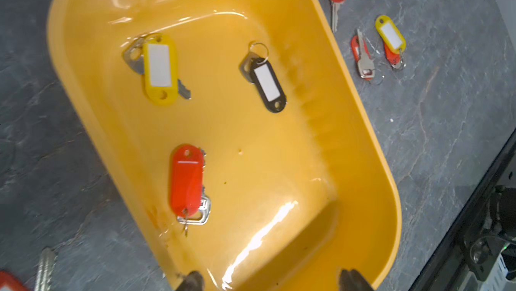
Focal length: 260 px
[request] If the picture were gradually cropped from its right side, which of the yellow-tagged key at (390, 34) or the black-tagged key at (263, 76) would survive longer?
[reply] the black-tagged key
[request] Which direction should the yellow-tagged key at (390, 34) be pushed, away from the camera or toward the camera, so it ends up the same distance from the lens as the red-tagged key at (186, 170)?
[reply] toward the camera
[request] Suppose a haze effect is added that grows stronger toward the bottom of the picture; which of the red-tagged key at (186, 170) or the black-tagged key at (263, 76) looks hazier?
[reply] the red-tagged key
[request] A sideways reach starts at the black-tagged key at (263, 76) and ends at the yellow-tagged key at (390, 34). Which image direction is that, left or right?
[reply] right
